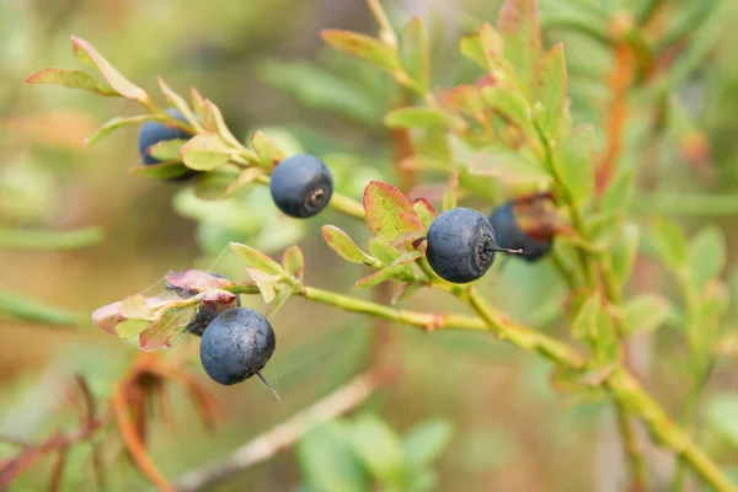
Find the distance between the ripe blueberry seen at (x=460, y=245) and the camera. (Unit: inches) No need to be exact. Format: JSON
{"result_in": 4}
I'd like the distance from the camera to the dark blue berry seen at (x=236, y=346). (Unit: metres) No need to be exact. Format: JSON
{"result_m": 0.11}
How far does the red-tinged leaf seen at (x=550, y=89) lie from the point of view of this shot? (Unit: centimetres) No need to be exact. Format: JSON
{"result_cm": 13}
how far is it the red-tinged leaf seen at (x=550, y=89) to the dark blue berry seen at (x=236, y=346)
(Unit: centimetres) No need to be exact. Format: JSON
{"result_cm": 5}
